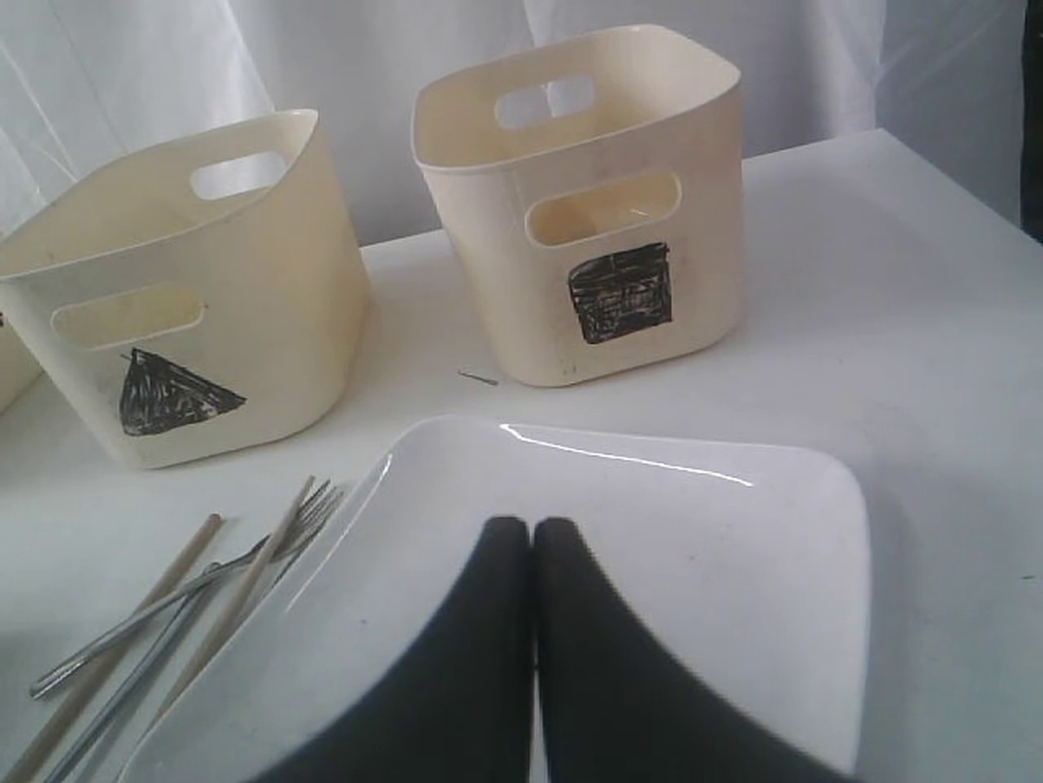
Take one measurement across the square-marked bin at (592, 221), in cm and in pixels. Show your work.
Real size: about 13.7 cm
Edges: (452, 242), (740, 166)
Size in pixels = sqrt((740 - 452)^2 + (242 - 166)^2) = 298 px
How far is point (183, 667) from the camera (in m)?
0.321
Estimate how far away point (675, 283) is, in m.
0.381
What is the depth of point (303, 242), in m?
0.443
